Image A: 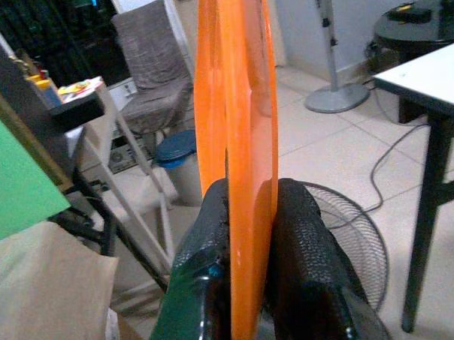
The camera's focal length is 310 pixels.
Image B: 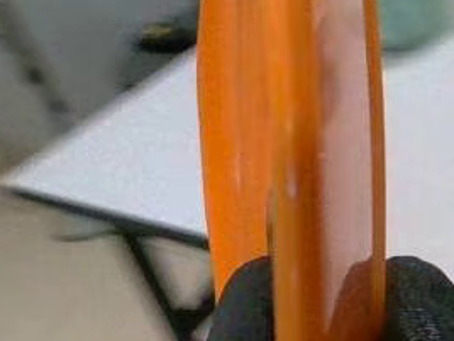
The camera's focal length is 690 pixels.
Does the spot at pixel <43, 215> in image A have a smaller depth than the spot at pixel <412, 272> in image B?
no
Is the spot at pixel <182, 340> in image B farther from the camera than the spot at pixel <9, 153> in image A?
yes
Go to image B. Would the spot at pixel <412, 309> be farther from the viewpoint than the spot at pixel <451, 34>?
no
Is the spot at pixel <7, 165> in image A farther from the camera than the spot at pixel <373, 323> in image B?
yes
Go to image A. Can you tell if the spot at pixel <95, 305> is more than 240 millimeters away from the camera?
yes
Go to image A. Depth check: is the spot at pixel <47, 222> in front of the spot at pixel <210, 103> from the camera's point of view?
no
